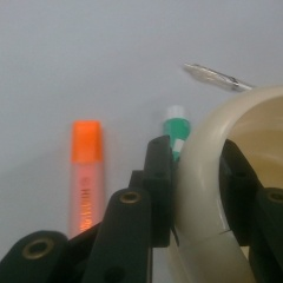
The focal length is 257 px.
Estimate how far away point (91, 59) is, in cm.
27.2
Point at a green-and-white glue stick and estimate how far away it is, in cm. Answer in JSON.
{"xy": [175, 129], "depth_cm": 22.1}
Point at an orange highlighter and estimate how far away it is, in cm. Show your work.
Pixel: (86, 171)
Opposite edges: (73, 177), (103, 178)
Apparent size = √((103 − 73)² + (178 − 177)²) = 30 px
Real size ≈ 2.3 cm
Distance from the camera = focal length × real size ÷ apparent size = 257 × 2.3 ÷ 30 = 19.7 cm
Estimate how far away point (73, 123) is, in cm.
21.8
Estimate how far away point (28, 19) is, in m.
0.28
